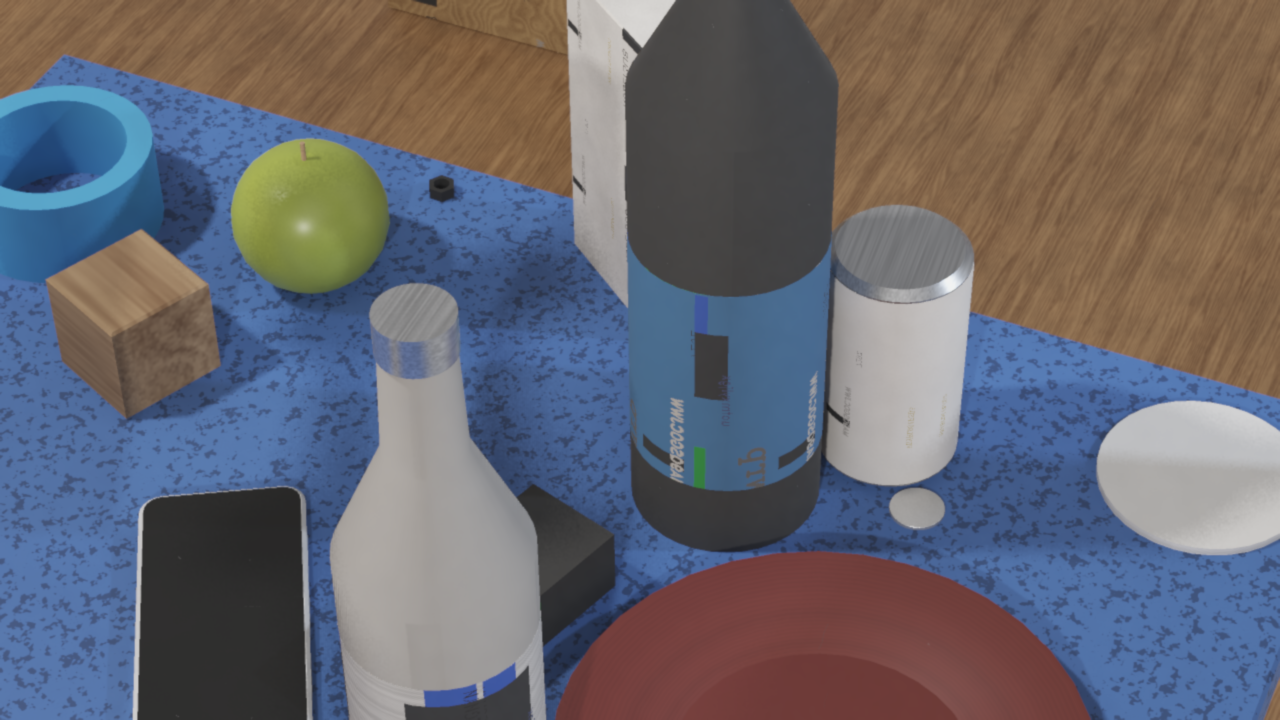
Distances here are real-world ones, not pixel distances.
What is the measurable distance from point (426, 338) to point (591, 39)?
41.5 centimetres

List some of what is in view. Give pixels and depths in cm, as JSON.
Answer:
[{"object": "coin", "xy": [917, 509], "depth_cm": 130.5}, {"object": "coaster", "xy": [1194, 477], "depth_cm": 131.6}]

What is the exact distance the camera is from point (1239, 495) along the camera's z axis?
4.287 ft

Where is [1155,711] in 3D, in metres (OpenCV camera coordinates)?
(0.222, 0.151, 1.217)

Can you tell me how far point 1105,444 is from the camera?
1332mm

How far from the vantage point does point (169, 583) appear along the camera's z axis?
1.27 m

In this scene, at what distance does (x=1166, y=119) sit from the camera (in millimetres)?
2842

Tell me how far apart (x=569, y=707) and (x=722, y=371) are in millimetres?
157

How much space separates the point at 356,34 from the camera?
116.54 inches

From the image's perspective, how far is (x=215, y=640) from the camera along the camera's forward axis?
1241 mm

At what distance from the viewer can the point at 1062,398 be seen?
4.467ft

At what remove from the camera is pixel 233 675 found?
1.23m

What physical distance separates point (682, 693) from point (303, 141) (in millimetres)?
362

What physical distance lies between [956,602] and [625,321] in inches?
9.92

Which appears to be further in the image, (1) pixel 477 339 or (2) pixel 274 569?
(1) pixel 477 339

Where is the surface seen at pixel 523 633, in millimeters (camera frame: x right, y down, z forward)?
(-43, 100, 1039)

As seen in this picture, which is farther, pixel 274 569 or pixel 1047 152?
pixel 1047 152

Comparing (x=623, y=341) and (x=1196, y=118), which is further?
(x=1196, y=118)
